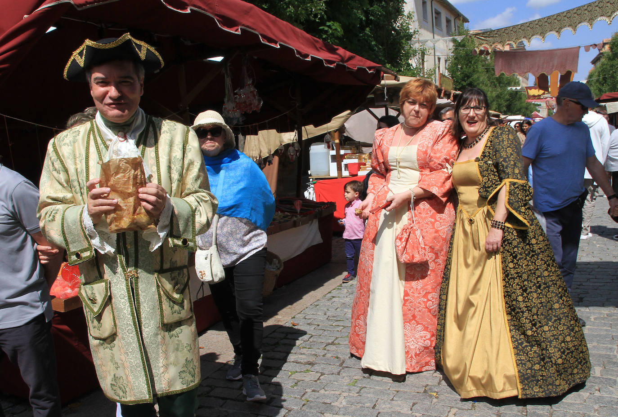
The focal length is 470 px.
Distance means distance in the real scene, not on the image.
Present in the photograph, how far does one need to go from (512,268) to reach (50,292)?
328 centimetres

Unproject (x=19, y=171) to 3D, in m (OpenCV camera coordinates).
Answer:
(-4.41, -0.56, 7.08)

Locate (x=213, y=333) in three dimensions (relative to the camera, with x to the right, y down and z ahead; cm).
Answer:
(-93, 122, 454)

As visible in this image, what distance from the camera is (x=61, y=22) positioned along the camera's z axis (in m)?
4.07

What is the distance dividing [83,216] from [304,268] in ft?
16.7

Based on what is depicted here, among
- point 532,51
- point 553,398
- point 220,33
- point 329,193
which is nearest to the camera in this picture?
point 553,398

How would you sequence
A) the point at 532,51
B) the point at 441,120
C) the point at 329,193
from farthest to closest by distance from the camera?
the point at 532,51 → the point at 329,193 → the point at 441,120

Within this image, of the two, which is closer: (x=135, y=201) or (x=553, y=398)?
(x=135, y=201)

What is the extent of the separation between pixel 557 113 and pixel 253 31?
9.37 ft

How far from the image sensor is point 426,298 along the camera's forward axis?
11.5ft

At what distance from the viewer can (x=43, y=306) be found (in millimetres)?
2342

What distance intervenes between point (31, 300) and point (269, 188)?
173 centimetres

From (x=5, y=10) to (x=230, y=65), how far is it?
3.69 meters

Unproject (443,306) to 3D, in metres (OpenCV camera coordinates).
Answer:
(0.97, 0.71, 3.37)

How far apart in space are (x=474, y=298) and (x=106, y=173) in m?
2.49

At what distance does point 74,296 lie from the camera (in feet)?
10.7

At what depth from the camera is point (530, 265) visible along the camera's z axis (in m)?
3.02

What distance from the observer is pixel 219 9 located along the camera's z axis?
4020mm

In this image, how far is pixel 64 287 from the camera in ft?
11.3

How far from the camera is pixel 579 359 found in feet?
10.0

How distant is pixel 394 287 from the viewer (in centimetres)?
349

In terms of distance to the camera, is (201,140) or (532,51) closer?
(201,140)

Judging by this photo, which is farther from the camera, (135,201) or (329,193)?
(329,193)
